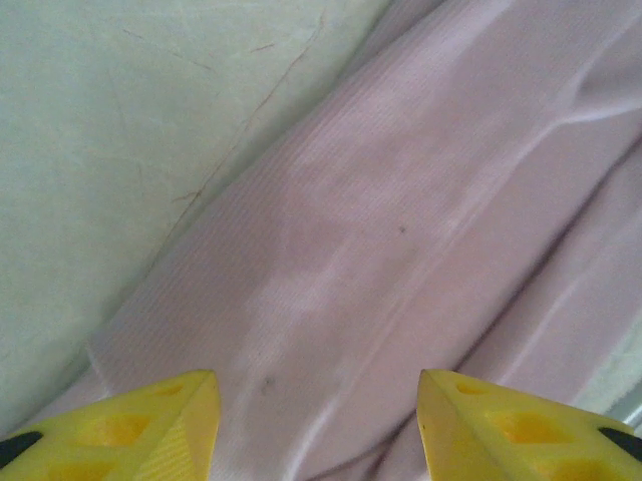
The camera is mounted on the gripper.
depth from camera for the pink cloth at x=401, y=221
Give it in mm.
142 mm
Does point x=624, y=277 appear closer to the camera than point x=559, y=54 in this picture?
no
Guess how far point x=516, y=320 is from the lens. Give it in mm.
180 mm
Which lies at the greater depth: point x=34, y=343 or point x=244, y=450?
point x=244, y=450
Judging from the image, how far is point x=434, y=143 from the pink cloth at x=401, y=221, in mm?
29 mm
Looking at this photo, what's the depth of point x=356, y=69, in mm?
119 mm
How far away from the viewer does point x=434, y=143 sit, in mm?
136 mm
Estimate, in the real 3D scene, the distance from point x=516, y=320 to point x=624, y=277. Give it in mm.
68 mm
